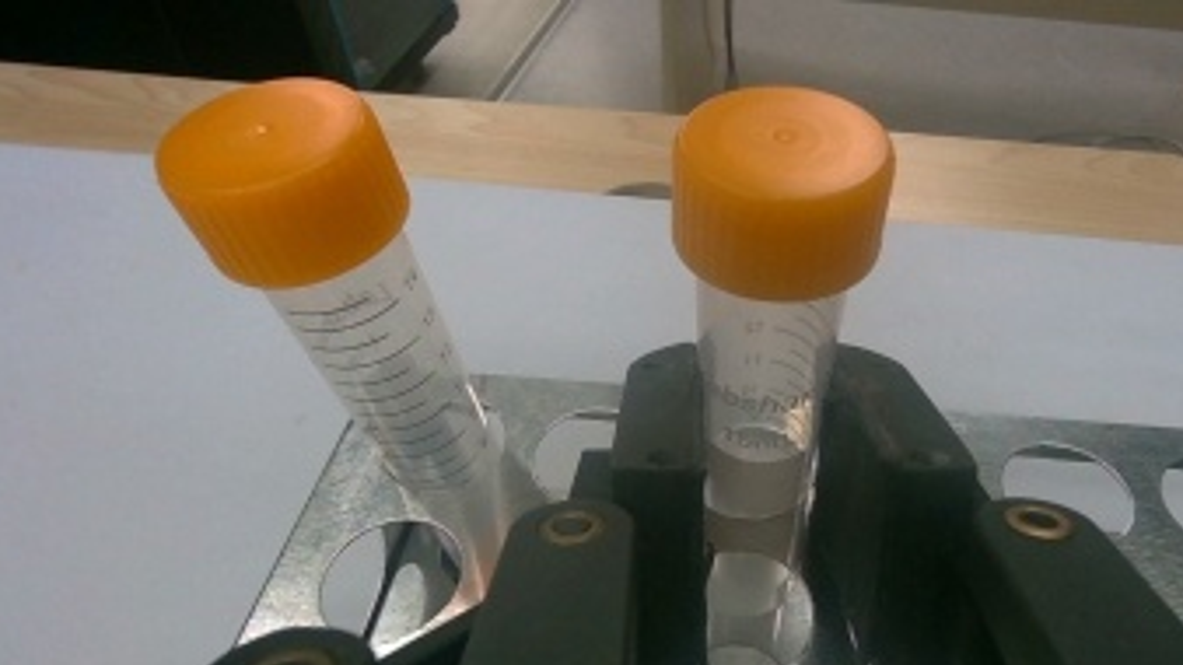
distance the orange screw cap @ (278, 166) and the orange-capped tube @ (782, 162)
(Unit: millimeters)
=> 46
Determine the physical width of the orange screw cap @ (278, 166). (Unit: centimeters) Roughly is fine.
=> 2
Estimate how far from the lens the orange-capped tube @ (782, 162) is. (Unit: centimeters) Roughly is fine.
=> 6
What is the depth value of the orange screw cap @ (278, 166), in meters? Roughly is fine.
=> 0.07
